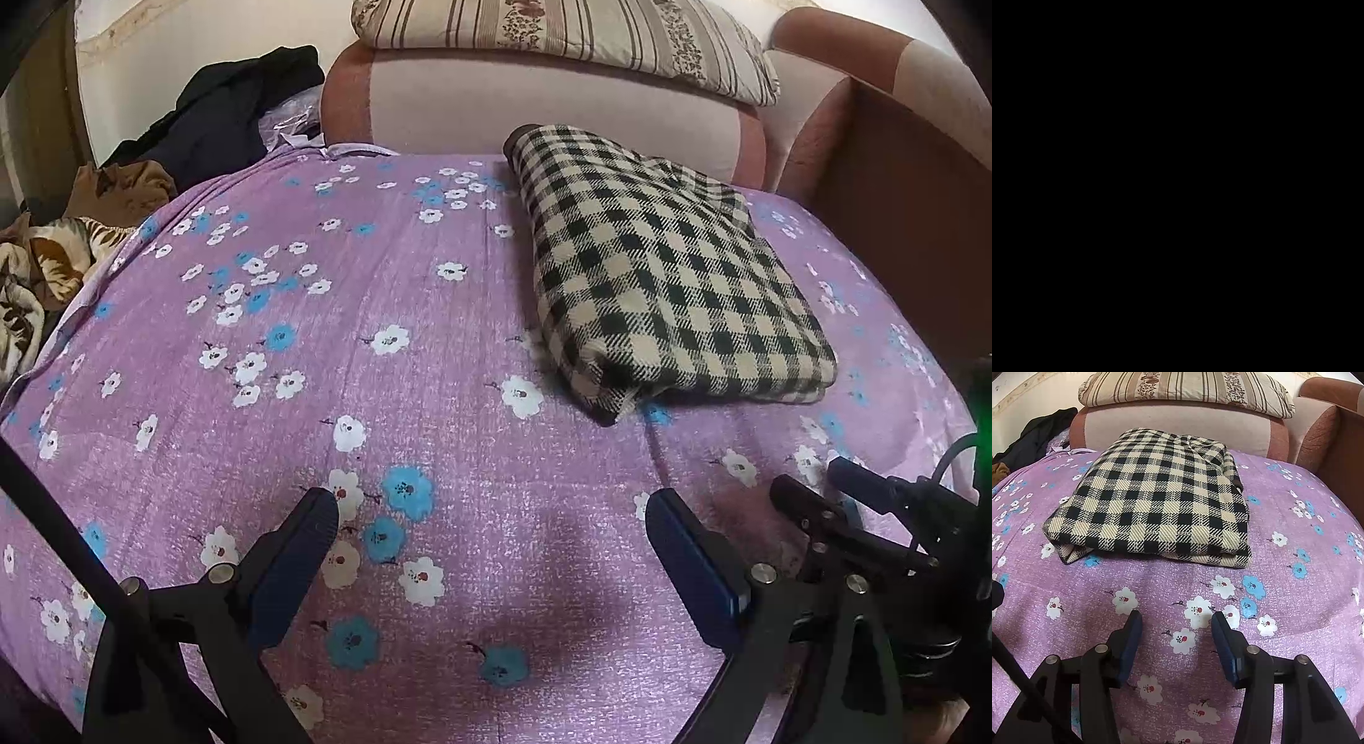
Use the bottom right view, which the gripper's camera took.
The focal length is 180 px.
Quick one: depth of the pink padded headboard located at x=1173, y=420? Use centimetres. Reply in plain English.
43.6 cm, roughly.

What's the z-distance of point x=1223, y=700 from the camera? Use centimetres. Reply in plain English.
Close to 9.0 cm.

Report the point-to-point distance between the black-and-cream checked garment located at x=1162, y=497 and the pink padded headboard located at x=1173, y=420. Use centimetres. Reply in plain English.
About 46.8 cm apart.

